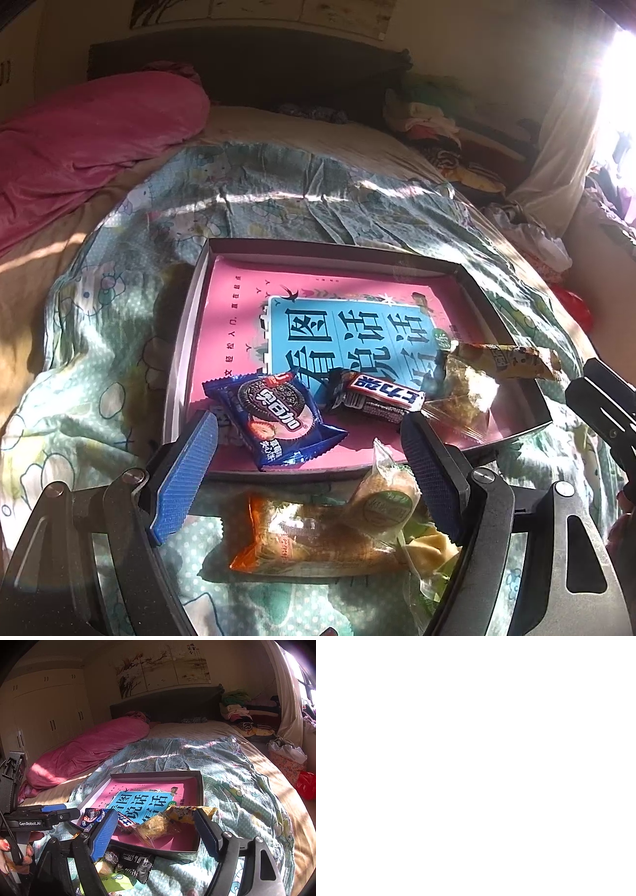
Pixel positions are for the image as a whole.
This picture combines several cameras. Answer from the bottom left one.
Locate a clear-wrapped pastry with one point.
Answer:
(158, 826)

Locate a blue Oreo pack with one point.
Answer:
[92, 815]

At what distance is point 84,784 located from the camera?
0.42 metres

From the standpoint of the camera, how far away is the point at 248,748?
491 mm

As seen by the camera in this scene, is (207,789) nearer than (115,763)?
Yes

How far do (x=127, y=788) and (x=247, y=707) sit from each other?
5.711 feet

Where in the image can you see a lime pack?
[112,882]

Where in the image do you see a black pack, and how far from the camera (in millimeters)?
[136,862], 149 millimeters

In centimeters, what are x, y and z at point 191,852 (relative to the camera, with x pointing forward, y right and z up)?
(13.5, 4.7, -9.9)

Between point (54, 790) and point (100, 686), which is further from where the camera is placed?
point (100, 686)

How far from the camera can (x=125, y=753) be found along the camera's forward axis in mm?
681

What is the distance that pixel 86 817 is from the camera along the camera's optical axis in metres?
0.24

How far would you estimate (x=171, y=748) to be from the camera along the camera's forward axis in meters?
0.58

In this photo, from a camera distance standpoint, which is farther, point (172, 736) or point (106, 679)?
point (106, 679)

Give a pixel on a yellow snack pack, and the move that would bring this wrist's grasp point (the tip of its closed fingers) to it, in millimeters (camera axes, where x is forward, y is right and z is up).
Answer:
(187, 811), offset (51, 47, -17)

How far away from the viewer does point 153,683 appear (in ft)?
5.77

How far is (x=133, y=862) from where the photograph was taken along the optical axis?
0.15 m

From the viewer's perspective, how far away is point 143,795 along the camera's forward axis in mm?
317

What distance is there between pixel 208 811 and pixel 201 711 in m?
1.93

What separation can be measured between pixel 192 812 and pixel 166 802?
0.368ft

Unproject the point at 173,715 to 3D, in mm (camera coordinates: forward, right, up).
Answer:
(1809, 285, 1026)

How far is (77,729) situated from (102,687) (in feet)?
3.68

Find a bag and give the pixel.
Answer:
[288,758]
